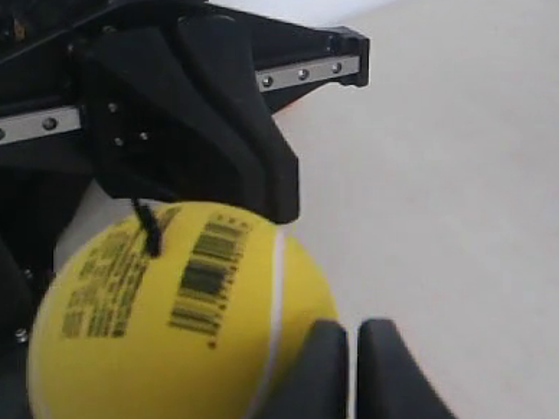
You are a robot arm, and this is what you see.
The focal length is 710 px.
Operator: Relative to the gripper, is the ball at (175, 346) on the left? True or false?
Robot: true
